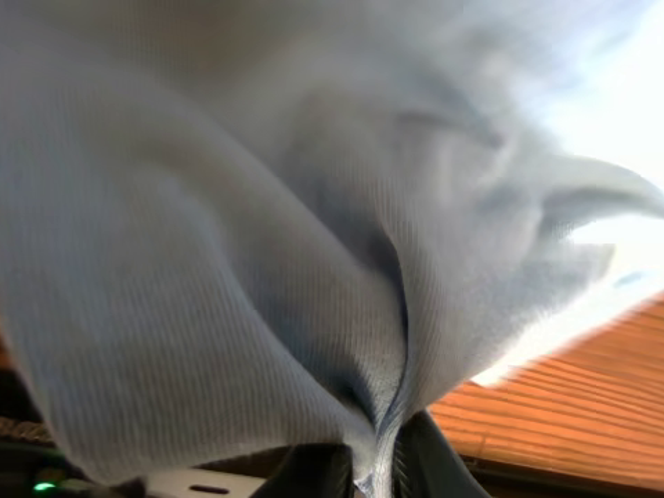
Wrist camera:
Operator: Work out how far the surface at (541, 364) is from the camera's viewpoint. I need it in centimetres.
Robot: 18.1 centimetres
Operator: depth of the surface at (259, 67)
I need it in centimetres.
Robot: 11.1 centimetres
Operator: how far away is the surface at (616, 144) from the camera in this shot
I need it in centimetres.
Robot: 12.0 centimetres
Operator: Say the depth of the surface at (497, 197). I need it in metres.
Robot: 0.132 metres
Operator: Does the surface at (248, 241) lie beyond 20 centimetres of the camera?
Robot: no
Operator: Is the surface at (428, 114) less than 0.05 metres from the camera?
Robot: no
